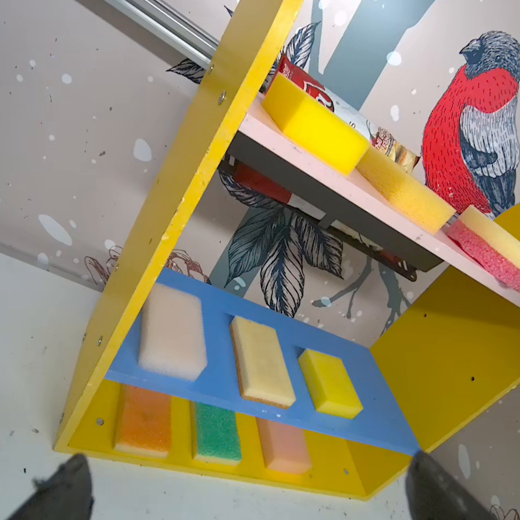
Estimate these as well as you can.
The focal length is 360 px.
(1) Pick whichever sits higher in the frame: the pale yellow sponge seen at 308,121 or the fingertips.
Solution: the pale yellow sponge seen at 308,121
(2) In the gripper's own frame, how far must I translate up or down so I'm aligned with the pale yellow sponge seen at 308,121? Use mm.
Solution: 54 mm up
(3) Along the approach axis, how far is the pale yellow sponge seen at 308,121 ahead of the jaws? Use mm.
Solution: about 225 mm
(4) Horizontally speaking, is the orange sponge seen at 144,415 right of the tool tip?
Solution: no
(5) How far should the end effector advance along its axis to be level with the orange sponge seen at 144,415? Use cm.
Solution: about 27.9 cm
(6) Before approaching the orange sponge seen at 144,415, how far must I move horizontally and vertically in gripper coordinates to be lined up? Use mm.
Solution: 131 mm left, 292 mm down
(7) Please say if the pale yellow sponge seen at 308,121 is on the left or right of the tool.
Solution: right
